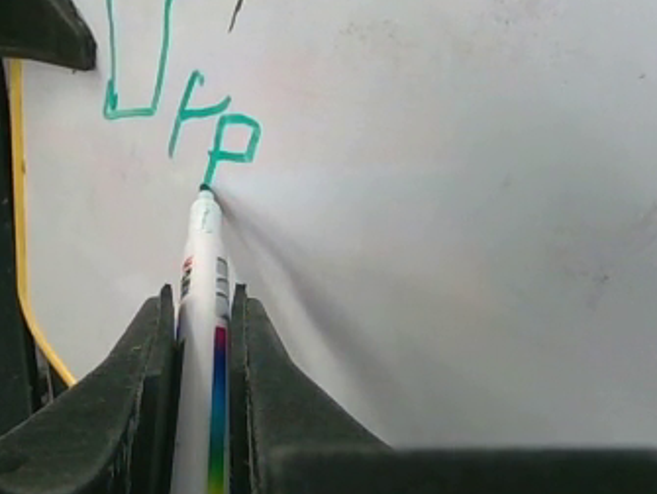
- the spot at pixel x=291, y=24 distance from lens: 15.5 centimeters.
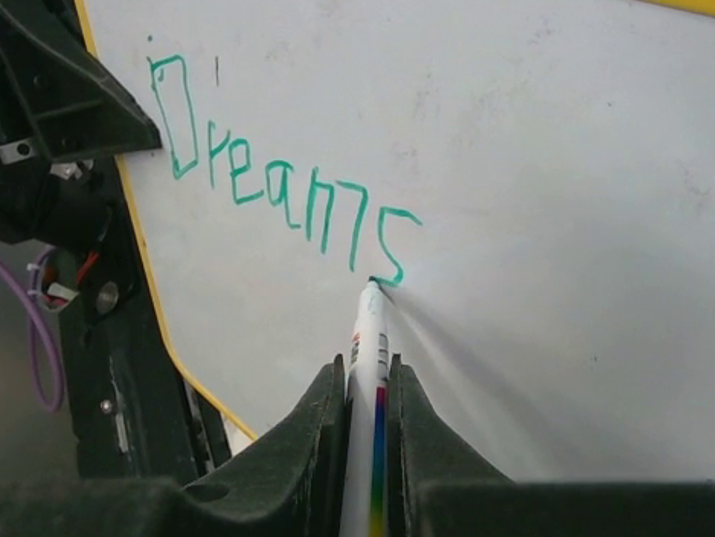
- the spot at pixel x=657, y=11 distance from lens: 10.9 centimeters.
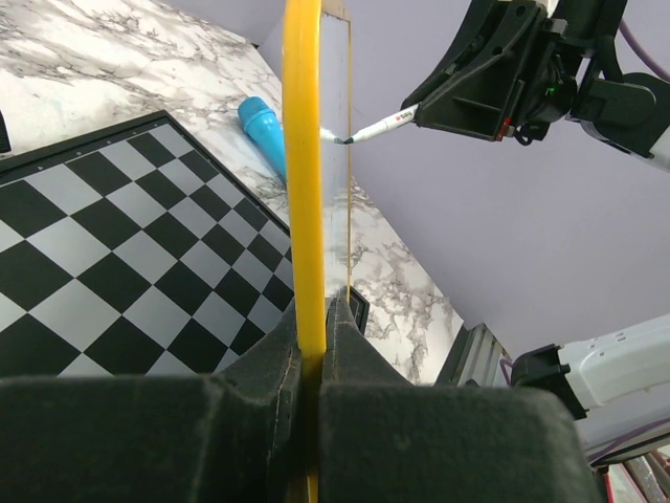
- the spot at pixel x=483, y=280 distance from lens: 77.0 centimeters.
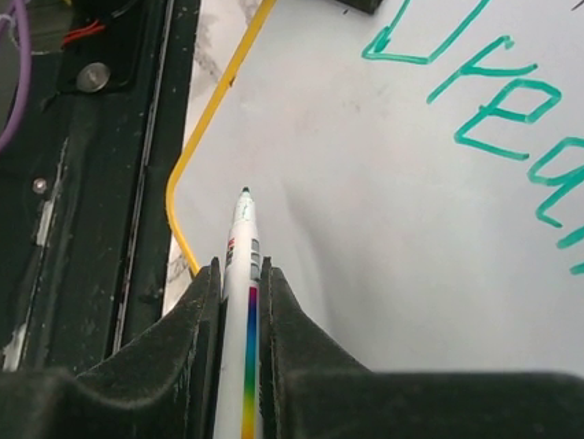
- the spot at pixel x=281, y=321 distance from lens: 10.4 centimeters.
